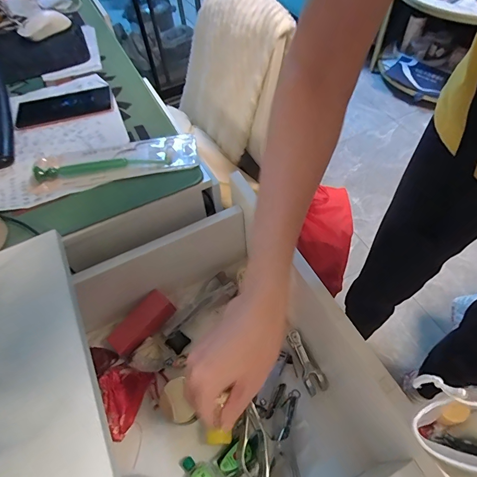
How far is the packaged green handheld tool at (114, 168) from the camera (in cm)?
46.8
